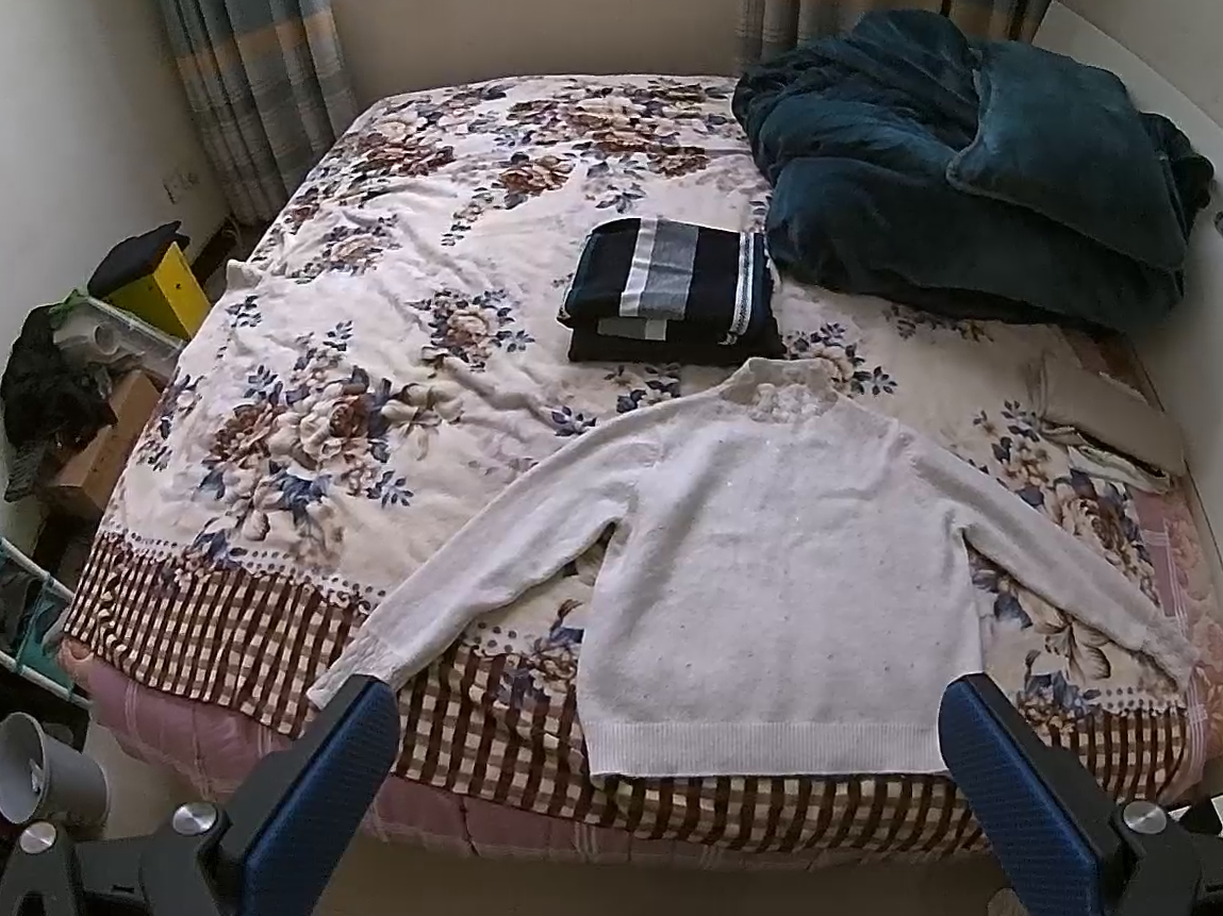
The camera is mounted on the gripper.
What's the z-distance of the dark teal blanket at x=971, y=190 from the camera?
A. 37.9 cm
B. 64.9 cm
B. 64.9 cm
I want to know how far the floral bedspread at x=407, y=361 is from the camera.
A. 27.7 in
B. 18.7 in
A. 27.7 in
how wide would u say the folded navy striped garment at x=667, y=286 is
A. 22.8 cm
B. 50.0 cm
A. 22.8 cm
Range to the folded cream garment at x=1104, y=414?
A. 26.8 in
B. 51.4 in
A. 26.8 in
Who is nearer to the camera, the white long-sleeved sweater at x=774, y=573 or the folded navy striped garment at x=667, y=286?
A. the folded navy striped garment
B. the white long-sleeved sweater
B. the white long-sleeved sweater
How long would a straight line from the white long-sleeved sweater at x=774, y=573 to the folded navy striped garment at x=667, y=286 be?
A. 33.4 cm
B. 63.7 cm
A. 33.4 cm
